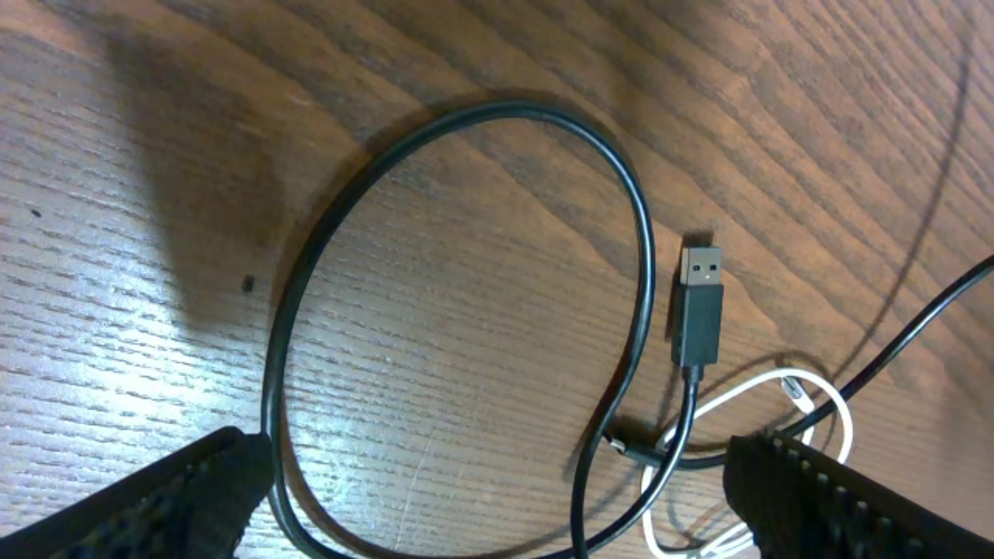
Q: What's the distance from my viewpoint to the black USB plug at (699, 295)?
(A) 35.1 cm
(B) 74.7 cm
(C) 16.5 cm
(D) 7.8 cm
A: (C) 16.5 cm
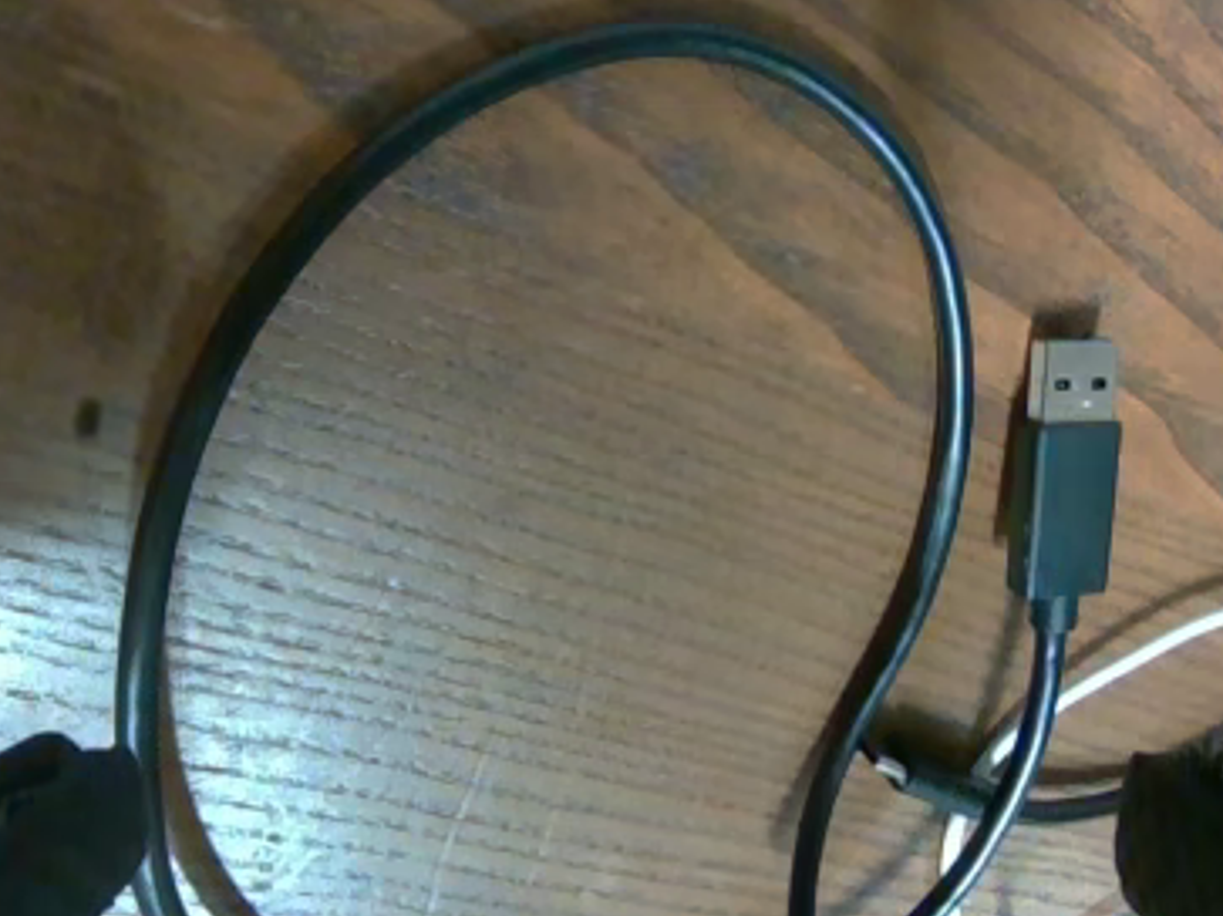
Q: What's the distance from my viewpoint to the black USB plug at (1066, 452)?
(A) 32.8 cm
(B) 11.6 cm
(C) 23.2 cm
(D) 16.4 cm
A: (D) 16.4 cm
